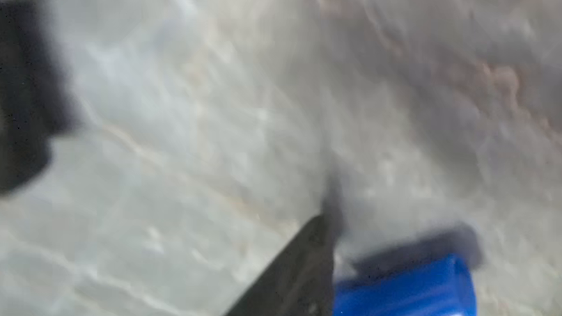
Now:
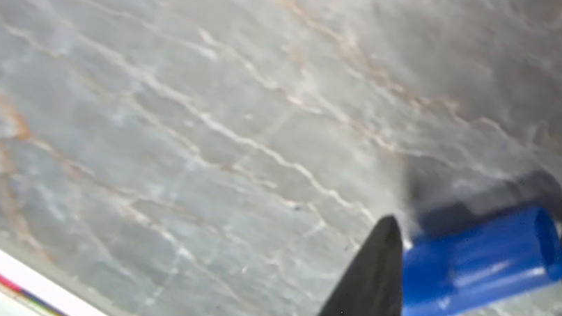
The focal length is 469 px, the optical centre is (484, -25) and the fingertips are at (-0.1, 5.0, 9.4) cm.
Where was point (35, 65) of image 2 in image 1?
out of view
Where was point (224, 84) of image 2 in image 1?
[169, 269]
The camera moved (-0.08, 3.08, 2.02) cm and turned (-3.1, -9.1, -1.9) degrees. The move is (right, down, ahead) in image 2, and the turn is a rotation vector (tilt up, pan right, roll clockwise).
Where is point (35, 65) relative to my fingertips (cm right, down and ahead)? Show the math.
Same point in image 1: out of view, so can't triangulate
Depth ≈ 9.4 cm
Right of the camera = (x - centre x) · depth / focal length = (35 - 484) · 9.4 / 469 = -9.0 cm
Down from the camera = (y - centre y) · depth / focal length = (65 - (-25)) · 9.4 / 469 = 1.8 cm
Offset = (right, down, depth) - fingertips = (-9.0, 1.8, 9.4) - (-0.1, 5.0, 9.4) = (-8.9, -3.2, 0.0) cm
Is that point where the fingertips would close? no
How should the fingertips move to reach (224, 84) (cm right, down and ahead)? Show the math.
Same point in image 1: (169, 269)
Lens distortion: small, but non-square pixels can throw off triangulation
Depth ≈ 9.1 cm
Right of the camera = (x - centre x) · depth / focal length = (224 - 484) · 9.1 / 469 = -5.0 cm
Down from the camera = (y - centre y) · depth / focal length = (84 - (-25)) · 9.1 / 469 = 2.1 cm
Offset = (right, down, depth) - fingertips = (-5.0, 2.1, 9.1) - (-0.1, 5.0, 9.4) = (-4.9, -2.9, -0.3) cm
Is that point where the fingertips would close? no
